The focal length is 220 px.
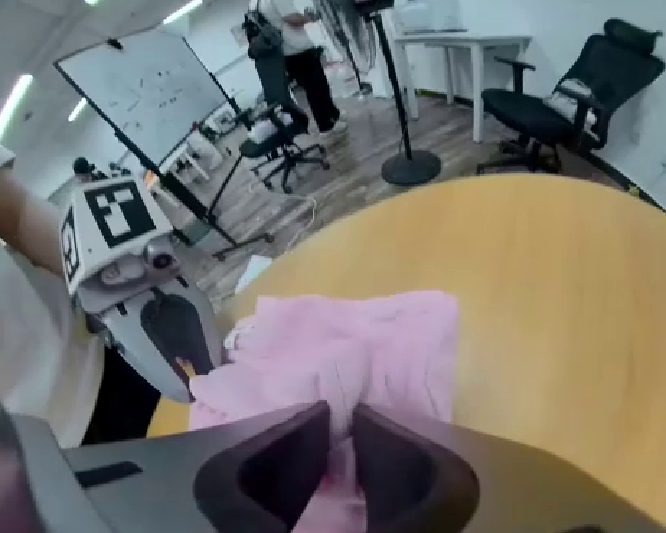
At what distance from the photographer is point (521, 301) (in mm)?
136

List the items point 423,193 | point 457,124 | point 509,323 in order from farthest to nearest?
point 457,124 > point 423,193 > point 509,323

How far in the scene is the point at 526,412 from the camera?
94 millimetres

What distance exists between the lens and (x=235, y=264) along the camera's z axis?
1604mm

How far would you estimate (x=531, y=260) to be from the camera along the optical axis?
0.149 meters

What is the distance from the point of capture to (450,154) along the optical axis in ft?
4.525

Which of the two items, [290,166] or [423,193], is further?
[290,166]

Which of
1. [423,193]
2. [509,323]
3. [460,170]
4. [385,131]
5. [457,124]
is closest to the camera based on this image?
[509,323]

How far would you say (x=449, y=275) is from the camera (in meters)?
0.172

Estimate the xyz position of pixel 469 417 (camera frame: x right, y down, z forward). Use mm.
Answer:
(92, 100, 110)

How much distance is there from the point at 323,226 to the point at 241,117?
4.476ft

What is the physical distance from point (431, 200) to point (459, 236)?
5.8 cm

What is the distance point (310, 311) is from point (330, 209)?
55.22 inches

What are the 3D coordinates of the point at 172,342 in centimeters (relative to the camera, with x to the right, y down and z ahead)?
(-16.3, 7.1, 18.3)

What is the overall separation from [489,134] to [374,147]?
36.68 inches

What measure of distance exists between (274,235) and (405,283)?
1.508 metres

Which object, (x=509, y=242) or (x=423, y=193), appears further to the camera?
(x=423, y=193)

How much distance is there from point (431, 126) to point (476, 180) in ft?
6.433

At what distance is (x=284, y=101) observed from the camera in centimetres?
141.8

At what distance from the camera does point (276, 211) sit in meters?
1.756

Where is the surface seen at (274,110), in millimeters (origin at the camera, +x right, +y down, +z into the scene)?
(-415, -1116, 1389)

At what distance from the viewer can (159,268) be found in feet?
0.541
